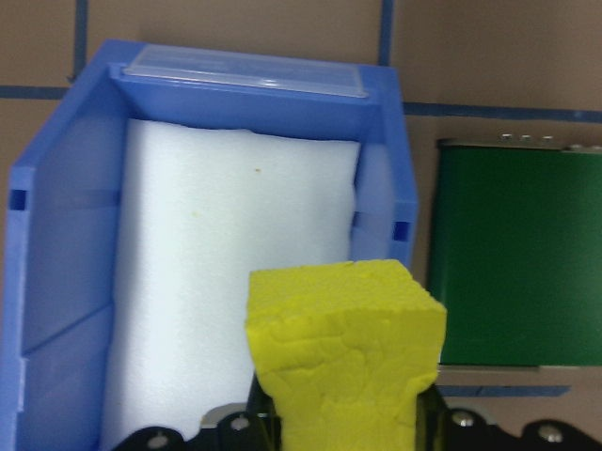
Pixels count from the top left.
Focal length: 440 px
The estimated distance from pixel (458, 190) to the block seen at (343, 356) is twenty centimetres.
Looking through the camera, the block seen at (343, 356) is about thirteen centimetres away.
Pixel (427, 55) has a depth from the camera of thirty-five centimetres.
